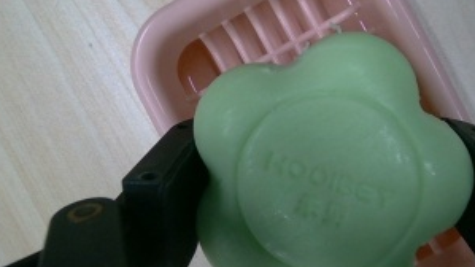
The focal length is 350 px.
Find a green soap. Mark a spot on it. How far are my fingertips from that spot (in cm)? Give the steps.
Where the fingertips would meet: at (317, 132), depth ≈ 11.2 cm
Green soap: at (340, 170), depth ≈ 6.2 cm
Ahead = object depth - fingertip depth = 6.2 - 11.2 = -5.0 cm
Right of the fingertips ≈ 0.0 cm
Down from the fingertips ≈ 0.4 cm
Total distance = sqrt(ahead^2 + right^2 + down^2) = sqrt((-5.0)^2 + 0.0^2 + 0.4^2) = 5.0 cm
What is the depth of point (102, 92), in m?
0.142
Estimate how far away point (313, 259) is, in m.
0.063
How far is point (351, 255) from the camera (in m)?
0.063
